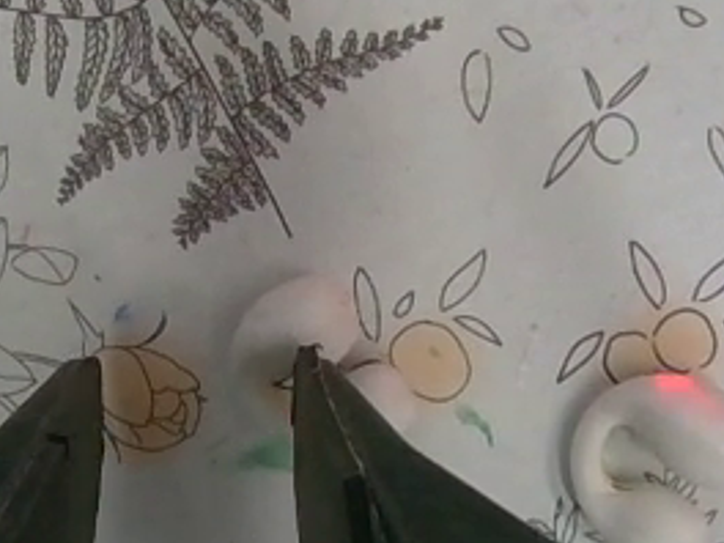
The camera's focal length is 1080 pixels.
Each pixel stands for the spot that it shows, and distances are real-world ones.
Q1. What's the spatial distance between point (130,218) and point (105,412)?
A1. 31 millimeters.

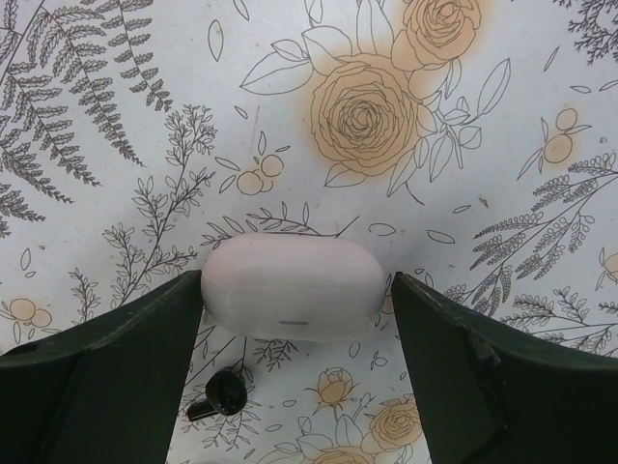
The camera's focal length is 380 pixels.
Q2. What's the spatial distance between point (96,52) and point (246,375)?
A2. 136 millimeters.

